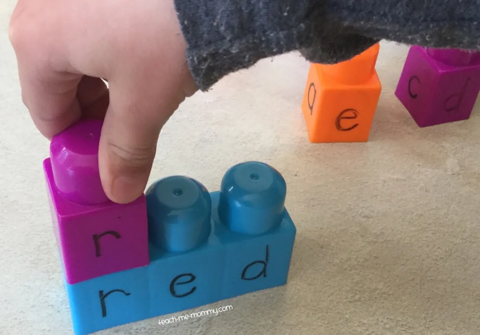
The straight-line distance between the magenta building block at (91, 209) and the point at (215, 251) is 53 mm.
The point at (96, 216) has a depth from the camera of 252 mm.
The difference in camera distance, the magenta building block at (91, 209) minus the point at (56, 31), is 50 mm.
